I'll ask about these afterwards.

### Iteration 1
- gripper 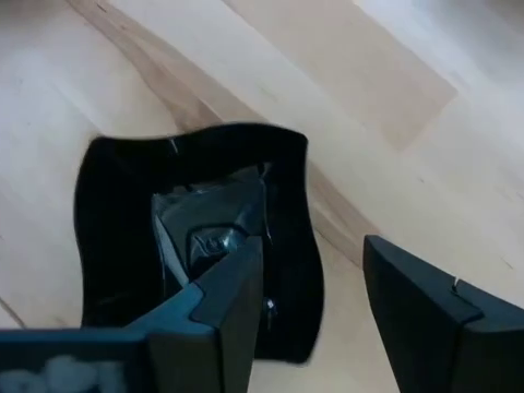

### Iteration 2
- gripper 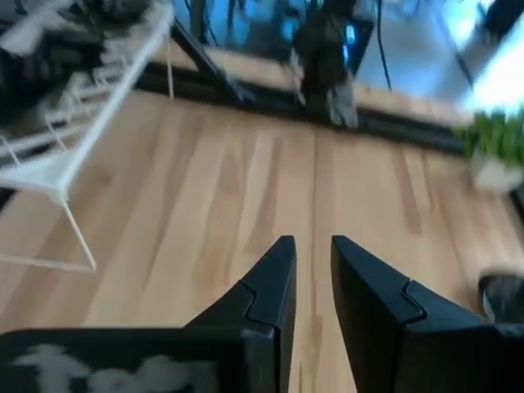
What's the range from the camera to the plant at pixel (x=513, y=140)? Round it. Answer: 0.49 m
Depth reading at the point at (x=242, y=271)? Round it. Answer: 0.43 m
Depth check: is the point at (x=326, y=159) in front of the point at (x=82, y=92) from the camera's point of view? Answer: no
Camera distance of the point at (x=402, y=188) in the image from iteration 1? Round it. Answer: 0.16 m
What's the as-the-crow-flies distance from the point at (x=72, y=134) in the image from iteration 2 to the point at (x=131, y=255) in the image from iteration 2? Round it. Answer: 0.15 m
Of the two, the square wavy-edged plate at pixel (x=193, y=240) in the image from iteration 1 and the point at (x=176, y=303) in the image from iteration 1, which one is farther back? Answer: the square wavy-edged plate at pixel (x=193, y=240) in the image from iteration 1
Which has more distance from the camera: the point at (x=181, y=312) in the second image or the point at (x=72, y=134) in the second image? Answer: the point at (x=181, y=312) in the second image
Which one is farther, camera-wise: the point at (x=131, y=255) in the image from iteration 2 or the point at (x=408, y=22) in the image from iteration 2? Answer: the point at (x=408, y=22) in the image from iteration 2
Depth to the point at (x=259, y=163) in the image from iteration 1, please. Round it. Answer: 0.15 m
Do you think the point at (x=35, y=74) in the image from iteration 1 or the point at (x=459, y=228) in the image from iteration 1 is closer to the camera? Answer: the point at (x=459, y=228) in the image from iteration 1
